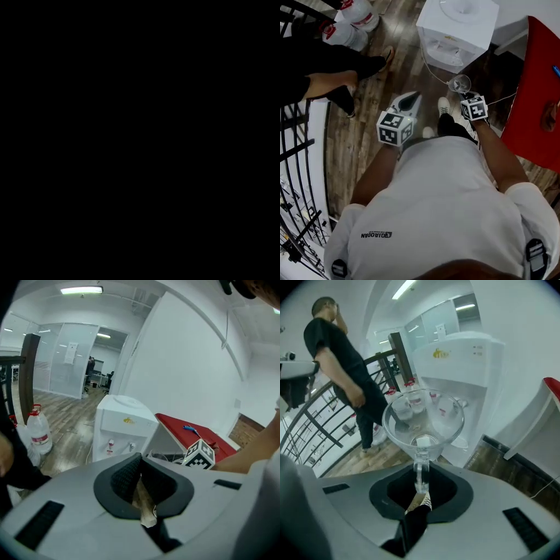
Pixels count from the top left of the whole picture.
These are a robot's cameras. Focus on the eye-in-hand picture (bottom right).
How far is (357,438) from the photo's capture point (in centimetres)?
127.1

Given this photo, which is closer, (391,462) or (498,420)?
(498,420)

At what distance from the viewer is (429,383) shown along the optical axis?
0.993 ft

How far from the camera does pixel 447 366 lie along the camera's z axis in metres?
0.187

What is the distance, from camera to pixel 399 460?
2.805ft

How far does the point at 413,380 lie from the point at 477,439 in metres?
1.091

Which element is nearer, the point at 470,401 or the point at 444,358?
the point at 444,358

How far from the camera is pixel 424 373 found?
0.276 metres

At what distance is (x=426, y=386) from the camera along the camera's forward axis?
33.0 cm

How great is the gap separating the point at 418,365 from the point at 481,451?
909mm

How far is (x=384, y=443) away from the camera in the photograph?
1098mm

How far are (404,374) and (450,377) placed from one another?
51.34 inches

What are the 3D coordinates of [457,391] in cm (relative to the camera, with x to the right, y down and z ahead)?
(11.1, -8.6, 22.5)

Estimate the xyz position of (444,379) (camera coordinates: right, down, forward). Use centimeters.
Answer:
(7.1, -12.0, 22.2)

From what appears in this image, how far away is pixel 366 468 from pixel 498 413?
151.3 centimetres

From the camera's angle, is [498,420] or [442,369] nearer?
[442,369]

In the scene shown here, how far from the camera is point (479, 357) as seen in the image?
116 millimetres
